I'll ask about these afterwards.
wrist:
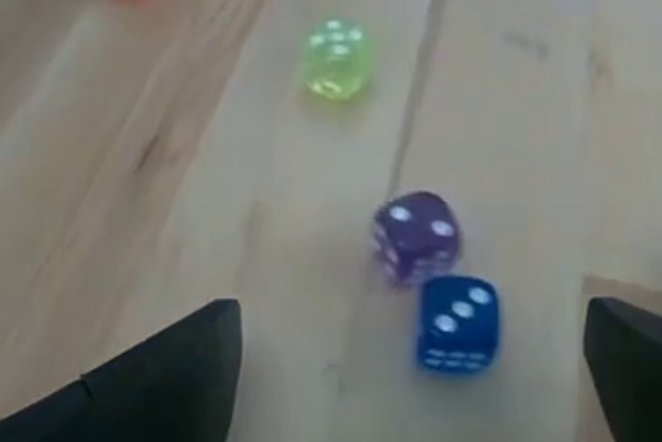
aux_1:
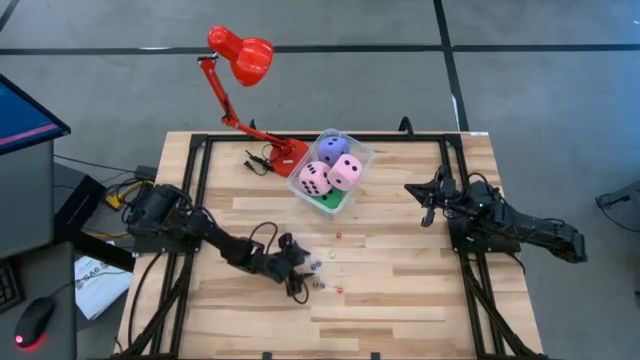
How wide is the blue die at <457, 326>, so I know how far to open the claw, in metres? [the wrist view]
0.014 m

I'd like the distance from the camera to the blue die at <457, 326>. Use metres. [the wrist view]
0.107 m

